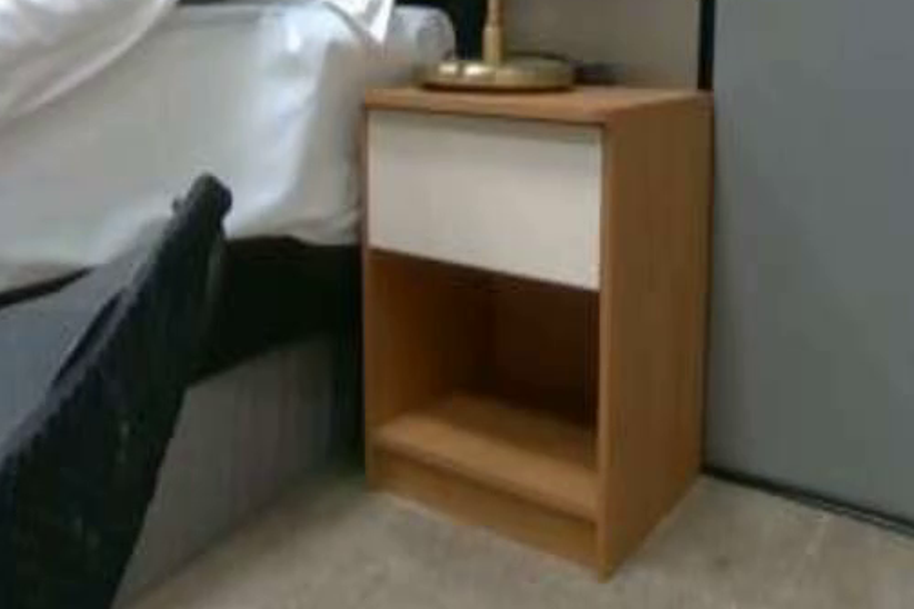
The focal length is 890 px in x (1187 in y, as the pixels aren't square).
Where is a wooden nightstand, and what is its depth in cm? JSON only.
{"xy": [536, 224], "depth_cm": 102.9}
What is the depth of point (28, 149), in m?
0.832
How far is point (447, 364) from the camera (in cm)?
135.5
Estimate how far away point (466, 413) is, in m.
1.282
